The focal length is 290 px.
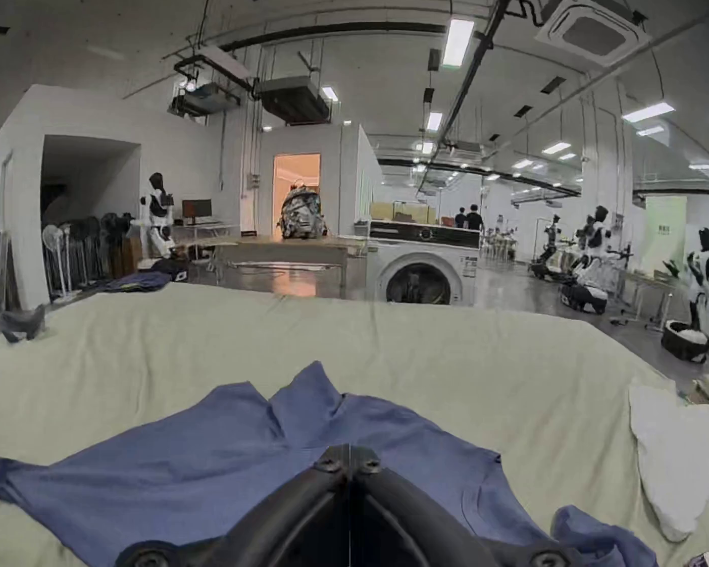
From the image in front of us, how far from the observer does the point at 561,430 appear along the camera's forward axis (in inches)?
13.06

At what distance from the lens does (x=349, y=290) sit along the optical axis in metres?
1.616

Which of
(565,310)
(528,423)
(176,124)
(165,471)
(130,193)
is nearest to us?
(165,471)

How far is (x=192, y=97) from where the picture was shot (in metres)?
4.355

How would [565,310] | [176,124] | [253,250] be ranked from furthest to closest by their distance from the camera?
[176,124], [565,310], [253,250]

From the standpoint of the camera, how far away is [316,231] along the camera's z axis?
1.488 meters

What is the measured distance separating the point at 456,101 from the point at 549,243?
147.31 inches

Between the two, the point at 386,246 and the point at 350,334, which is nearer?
the point at 350,334

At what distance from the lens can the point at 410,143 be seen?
8033mm

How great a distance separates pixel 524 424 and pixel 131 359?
0.739 m

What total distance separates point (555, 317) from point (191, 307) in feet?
4.188

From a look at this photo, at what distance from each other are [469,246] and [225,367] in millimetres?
1297

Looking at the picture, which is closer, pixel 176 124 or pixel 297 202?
pixel 297 202

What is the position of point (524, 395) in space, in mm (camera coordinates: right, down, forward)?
(309, 191, 432)

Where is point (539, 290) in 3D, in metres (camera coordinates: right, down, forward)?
(3.406, 0.036, 4.628)

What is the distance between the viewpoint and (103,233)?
3.548 metres

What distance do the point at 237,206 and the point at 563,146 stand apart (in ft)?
26.290

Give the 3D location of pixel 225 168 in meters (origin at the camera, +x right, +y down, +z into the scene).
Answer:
(-2.811, -2.634, 5.721)

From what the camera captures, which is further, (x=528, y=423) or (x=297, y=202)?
(x=297, y=202)

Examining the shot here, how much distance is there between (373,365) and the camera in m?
0.534

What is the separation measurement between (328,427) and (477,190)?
26.466 feet

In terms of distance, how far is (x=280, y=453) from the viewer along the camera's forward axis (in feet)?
0.991

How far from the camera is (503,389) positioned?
45.4 centimetres
